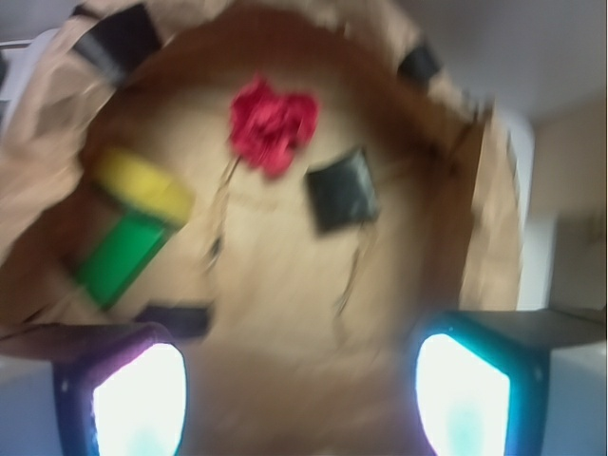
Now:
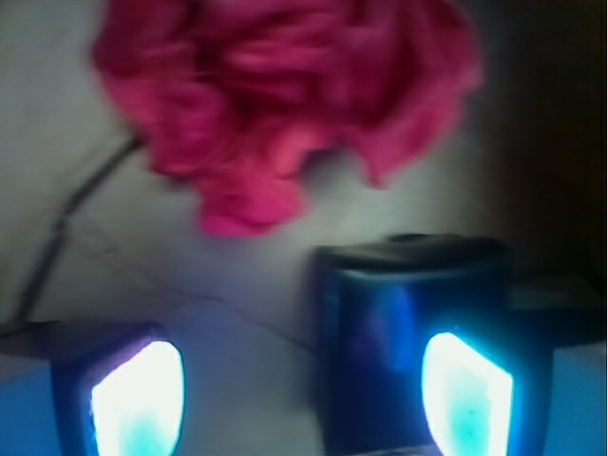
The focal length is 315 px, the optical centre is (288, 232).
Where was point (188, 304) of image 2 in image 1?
[271, 209]
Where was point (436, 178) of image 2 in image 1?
[342, 138]
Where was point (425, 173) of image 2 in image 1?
[337, 138]
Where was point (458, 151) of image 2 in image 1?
[347, 125]
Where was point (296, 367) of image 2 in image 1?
[315, 221]
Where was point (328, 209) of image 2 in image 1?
[306, 163]
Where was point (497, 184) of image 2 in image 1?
[367, 131]
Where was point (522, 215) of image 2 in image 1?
[382, 138]
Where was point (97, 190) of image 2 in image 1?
[232, 182]
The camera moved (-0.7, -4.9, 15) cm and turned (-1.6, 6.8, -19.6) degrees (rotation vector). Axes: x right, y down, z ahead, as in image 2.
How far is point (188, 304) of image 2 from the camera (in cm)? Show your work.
In image 1: (271, 209)
Lens distortion: small
Corrected for the turn = (271, 209) rotated by (1.6, -6.8, 19.6) degrees = (244, 189)
Shift in y = 189 − 304 = -115 px
Pixels from centre = 189 − 232 = -43 px
Depth = (focal length × move down − pixels from centre × move ahead) / shift = (315 × (-4.9) − (-43) × 15) / (-115) = (-1543.5 − (-645)) / (-115) = -898.5 / (-115) = 7.8 cm
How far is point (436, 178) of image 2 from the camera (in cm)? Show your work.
In image 1: (342, 138)
Lens distortion: small
Corrected for the turn = (342, 138) rotated by (1.6, -6.8, 19.6) degrees = (335, 147)
Shift in x = 335 − 436 = -101 px
Pixels from centre = 335 − 288 = 47 px
Depth = (focal length × move right − pixels from centre × move ahead) / shift = (315 × (-0.7) − 47 × 15) / (-101) = (-220.5 − 705) / (-101) = -925.5 / (-101) = 9.2 cm
